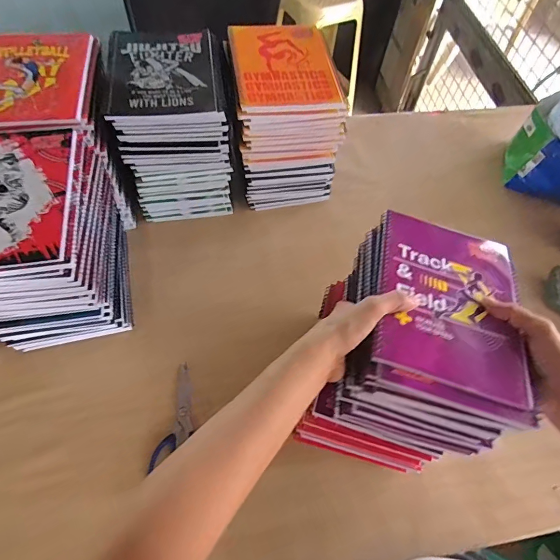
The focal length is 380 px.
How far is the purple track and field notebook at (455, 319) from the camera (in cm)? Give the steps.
Endpoints: (387, 211), (531, 409)
Real span ≈ 24.8 cm
Span in the image = √((531 - 387)² + (409 - 211)²) = 245 px
Depth = focal length × real span / span in the image = 380 × 24.8 / 245 = 38.5 cm
